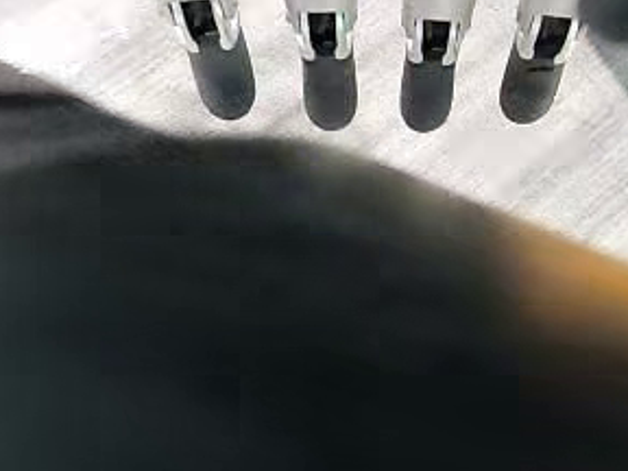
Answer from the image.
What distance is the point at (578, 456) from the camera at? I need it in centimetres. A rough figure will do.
I'd say 7 centimetres.
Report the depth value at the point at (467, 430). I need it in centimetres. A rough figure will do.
Depth: 7 centimetres.
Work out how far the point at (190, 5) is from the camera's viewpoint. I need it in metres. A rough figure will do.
That's 0.14 metres.
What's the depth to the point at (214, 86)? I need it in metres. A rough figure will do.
0.16 metres or so.
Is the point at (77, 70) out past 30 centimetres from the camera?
Yes
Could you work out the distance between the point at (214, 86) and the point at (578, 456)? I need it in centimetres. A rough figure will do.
Roughly 12 centimetres in a straight line.
